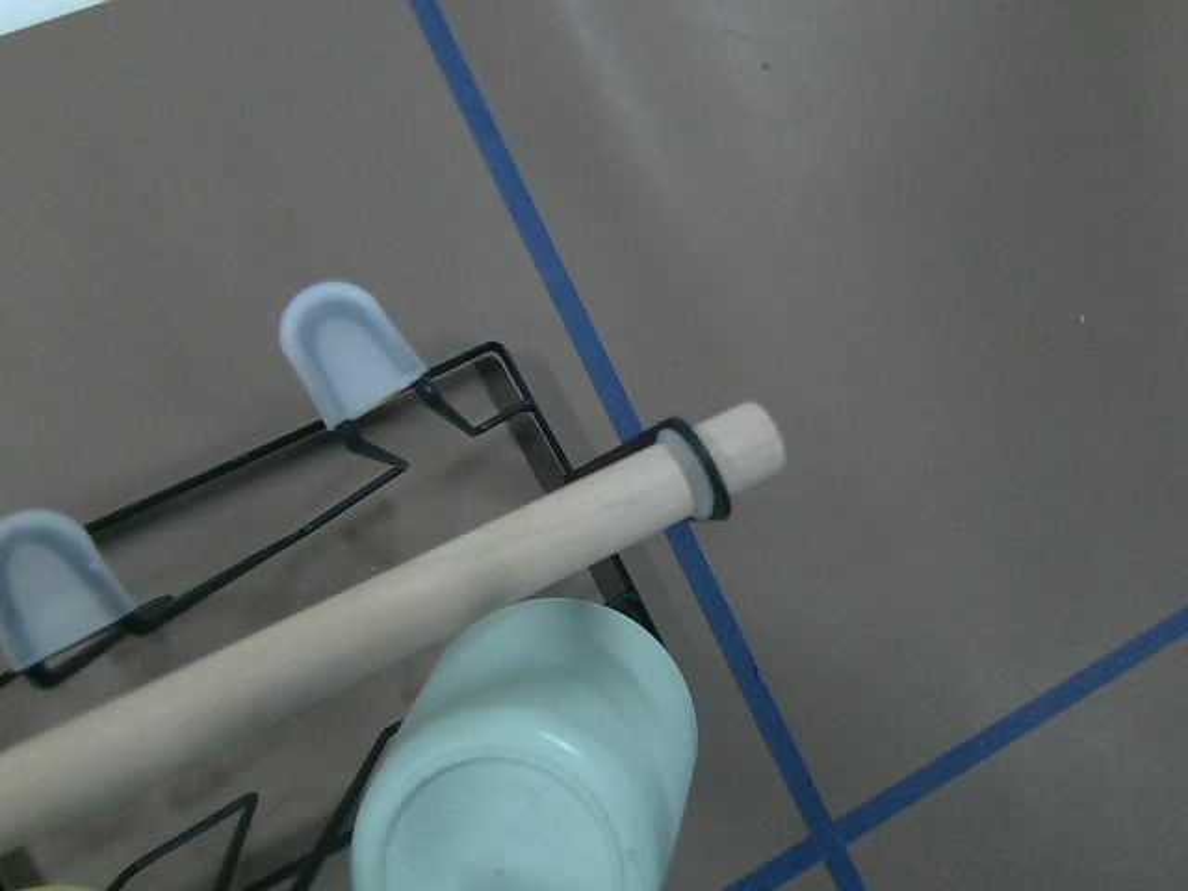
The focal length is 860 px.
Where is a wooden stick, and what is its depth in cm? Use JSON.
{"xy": [370, 613], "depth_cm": 13.5}
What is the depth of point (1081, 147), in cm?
37.5
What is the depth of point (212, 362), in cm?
31.0
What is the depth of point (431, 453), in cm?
31.7
